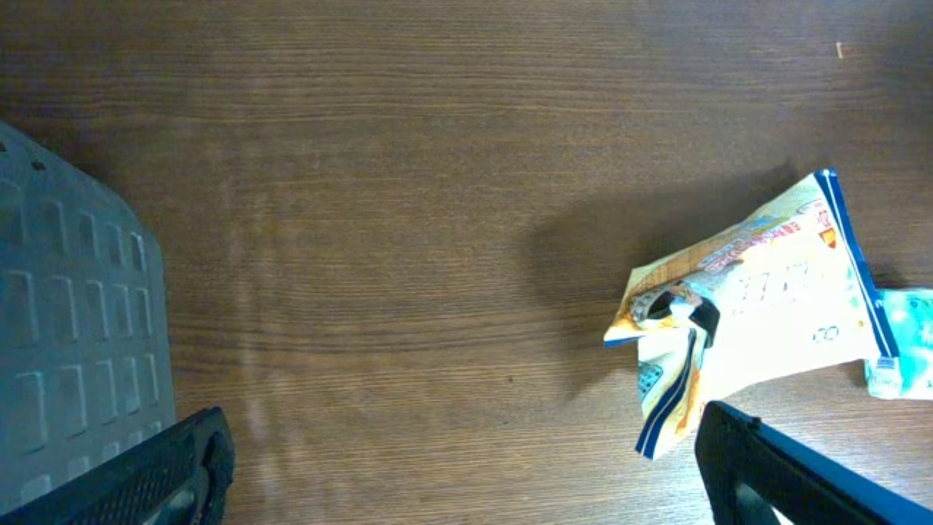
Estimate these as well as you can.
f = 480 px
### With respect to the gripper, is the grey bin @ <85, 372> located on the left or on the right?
left

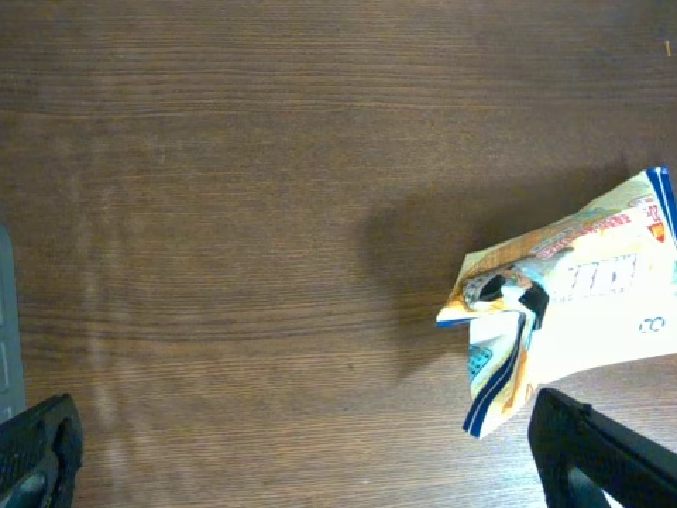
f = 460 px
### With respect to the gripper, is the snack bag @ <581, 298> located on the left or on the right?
right

